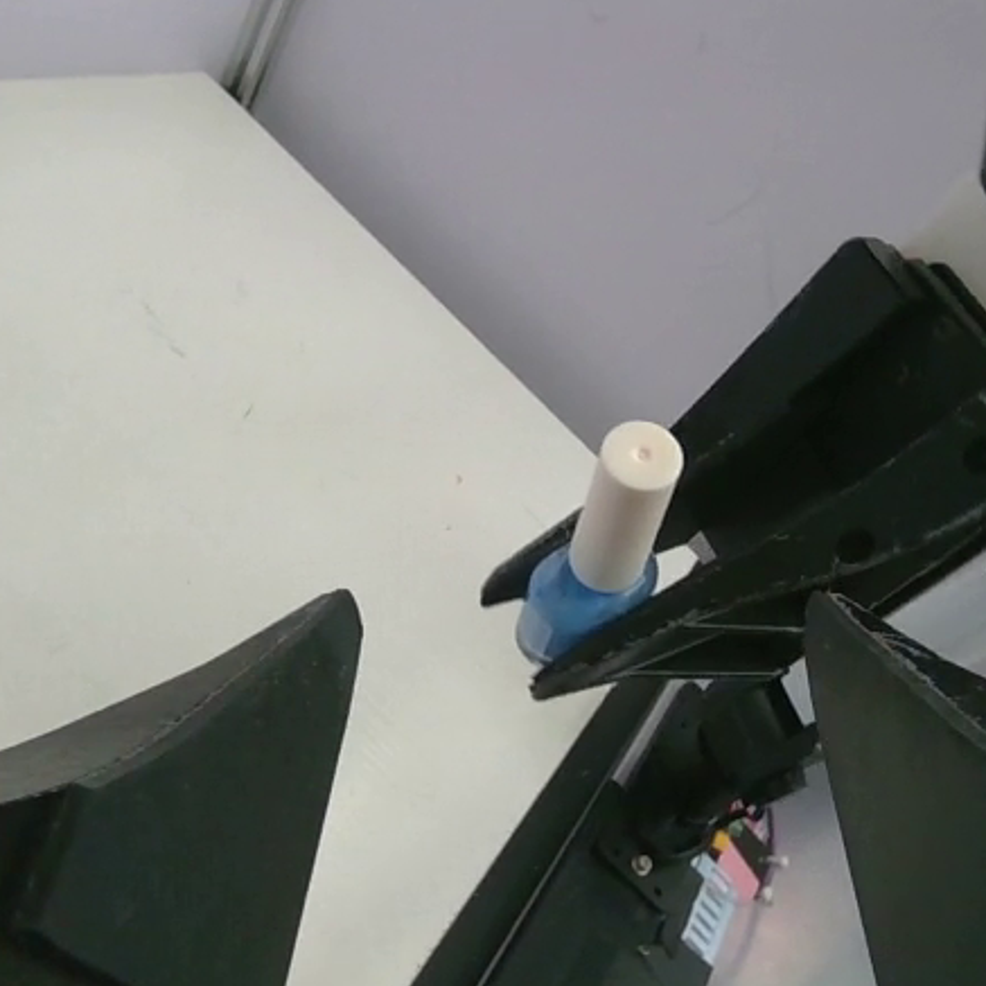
Operator: Would the white brush cap at x=641, y=459 be too wide for fingers opened to 3.6 cm?
Robot: no
Operator: the spot where the white brush cap at x=641, y=459 is: what camera-relative move (left/right, up/down, forward/back) gets the small white-capped blue bottle at x=601, y=574 there?
Robot: right by 0.7 cm, up by 2.3 cm, back by 2.6 cm
